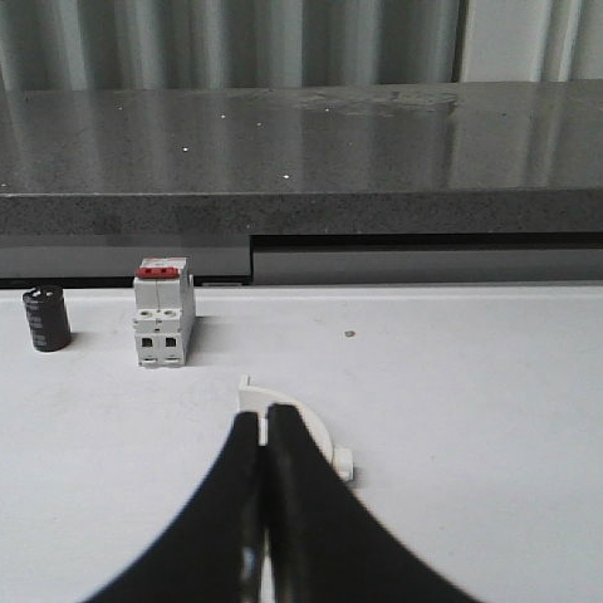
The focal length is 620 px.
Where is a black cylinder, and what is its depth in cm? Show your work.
Position in the image: (47, 320)
Endpoints: (40, 285), (54, 350)
Size in the image = √((54 − 40)² + (350 − 285)²) = 66 px
Real size ≈ 5.3 cm
Distance = focal length × real size ÷ size in the image = 620 × 5.3 ÷ 66 = 49.8 cm
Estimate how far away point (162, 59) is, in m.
1.00
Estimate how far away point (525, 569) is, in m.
0.30
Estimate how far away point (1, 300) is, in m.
0.58
